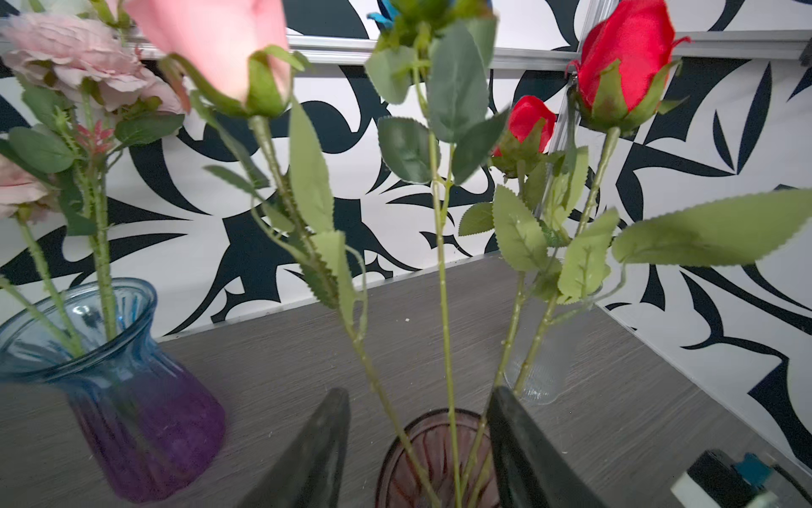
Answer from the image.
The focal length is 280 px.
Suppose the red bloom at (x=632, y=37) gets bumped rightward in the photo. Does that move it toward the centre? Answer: no
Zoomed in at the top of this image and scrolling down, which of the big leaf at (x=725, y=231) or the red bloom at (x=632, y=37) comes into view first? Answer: the red bloom
